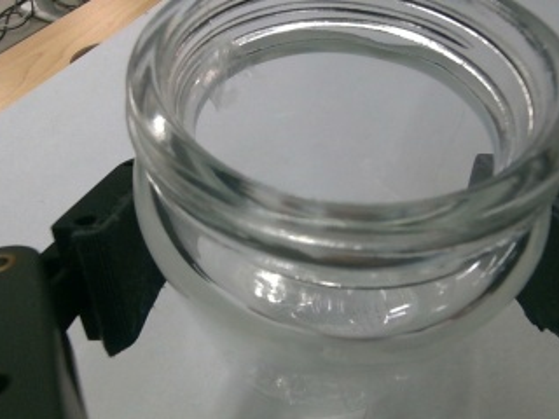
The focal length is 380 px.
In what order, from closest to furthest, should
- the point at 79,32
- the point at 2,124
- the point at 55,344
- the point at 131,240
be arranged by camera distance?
the point at 55,344
the point at 131,240
the point at 2,124
the point at 79,32

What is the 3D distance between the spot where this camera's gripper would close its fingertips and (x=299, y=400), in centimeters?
10.1

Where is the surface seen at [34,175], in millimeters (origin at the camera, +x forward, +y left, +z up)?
(242, 151, 21)

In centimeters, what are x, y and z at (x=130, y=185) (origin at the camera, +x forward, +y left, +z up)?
(8.7, 3.3, 0.5)

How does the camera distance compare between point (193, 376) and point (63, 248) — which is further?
point (193, 376)

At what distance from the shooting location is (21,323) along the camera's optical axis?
58 mm

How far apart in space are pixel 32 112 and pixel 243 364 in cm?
23.3

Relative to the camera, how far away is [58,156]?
0.821 feet

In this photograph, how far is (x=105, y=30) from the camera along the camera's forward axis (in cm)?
37.8

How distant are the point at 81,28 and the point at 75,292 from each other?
1.299 ft

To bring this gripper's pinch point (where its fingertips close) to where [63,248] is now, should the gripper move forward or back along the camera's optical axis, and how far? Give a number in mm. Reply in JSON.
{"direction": "back", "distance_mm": 34}

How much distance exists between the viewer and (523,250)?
0.07 meters

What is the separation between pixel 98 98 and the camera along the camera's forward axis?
0.931ft

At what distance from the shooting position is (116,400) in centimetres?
16.5

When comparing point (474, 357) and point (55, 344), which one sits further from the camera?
point (474, 357)

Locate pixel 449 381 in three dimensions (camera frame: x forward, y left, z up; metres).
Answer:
(0.161, -0.075, -0.076)

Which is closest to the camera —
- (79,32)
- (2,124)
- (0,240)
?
(0,240)

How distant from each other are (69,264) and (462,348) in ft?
0.54

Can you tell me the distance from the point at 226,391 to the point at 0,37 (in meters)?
1.87

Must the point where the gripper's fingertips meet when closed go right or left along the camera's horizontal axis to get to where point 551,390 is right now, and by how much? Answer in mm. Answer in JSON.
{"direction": "right", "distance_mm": 107}

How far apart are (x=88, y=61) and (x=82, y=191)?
0.14m

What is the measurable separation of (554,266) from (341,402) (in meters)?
0.11

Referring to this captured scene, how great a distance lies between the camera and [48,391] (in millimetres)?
48

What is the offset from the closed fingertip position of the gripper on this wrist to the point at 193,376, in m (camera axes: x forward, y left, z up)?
(0.062, 0.049, -0.078)

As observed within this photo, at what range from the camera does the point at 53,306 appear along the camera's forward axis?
6.2 cm

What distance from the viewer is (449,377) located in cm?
16.2

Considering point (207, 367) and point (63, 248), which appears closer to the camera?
point (63, 248)
